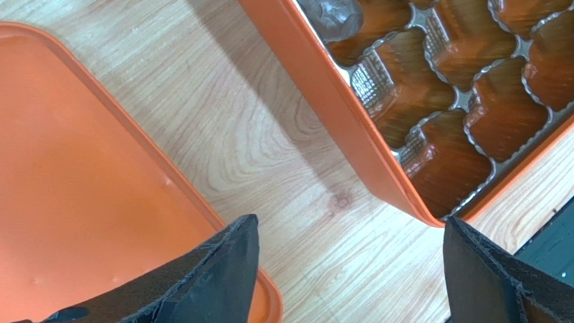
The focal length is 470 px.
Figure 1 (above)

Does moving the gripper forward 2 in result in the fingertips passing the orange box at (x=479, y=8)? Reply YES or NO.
NO
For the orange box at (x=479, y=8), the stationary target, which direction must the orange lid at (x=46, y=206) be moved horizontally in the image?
right
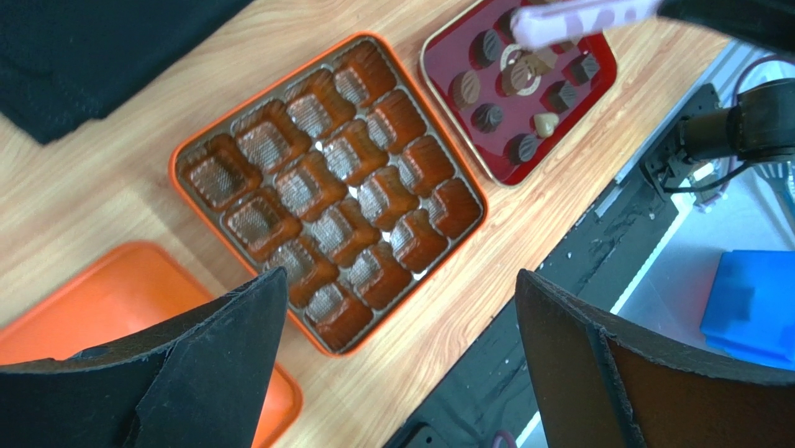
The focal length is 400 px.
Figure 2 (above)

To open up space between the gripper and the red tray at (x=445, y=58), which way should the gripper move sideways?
left
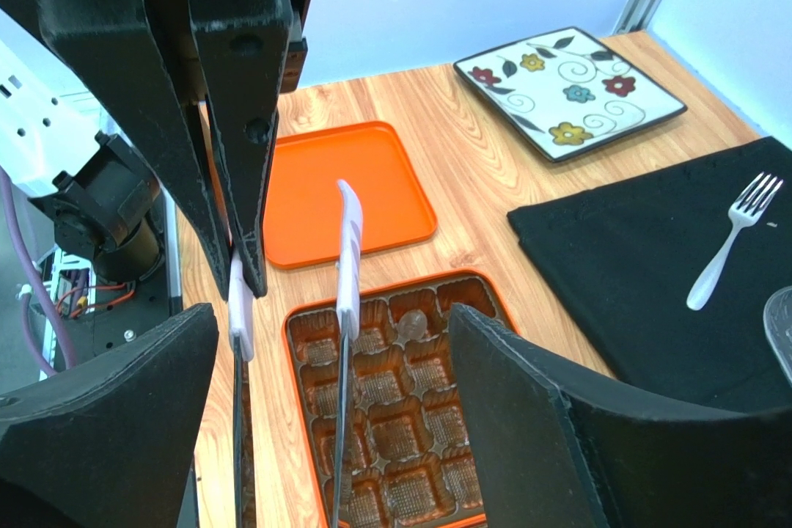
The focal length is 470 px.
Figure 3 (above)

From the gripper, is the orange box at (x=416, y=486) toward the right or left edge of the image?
right
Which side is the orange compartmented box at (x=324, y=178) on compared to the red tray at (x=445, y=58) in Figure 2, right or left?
left
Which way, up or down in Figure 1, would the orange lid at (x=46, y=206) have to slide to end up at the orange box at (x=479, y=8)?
up
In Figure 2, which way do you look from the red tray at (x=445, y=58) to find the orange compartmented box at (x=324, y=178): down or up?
down
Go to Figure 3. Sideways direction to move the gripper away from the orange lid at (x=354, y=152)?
left
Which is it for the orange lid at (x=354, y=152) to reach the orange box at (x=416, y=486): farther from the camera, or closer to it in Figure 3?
closer
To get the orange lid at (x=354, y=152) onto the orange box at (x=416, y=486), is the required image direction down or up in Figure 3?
down
